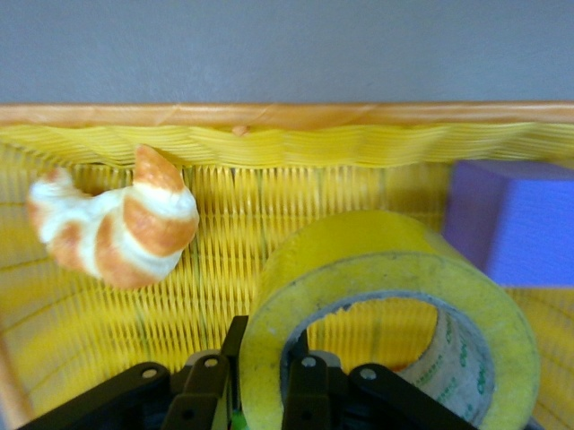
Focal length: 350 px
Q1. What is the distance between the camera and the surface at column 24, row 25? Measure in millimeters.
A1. 215

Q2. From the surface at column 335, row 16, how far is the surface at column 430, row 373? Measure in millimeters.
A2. 210

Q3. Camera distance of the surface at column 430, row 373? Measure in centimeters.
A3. 16.9

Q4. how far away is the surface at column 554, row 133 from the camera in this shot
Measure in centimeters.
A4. 18.4

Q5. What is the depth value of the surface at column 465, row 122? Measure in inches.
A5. 6.7

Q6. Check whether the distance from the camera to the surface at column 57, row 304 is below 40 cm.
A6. yes

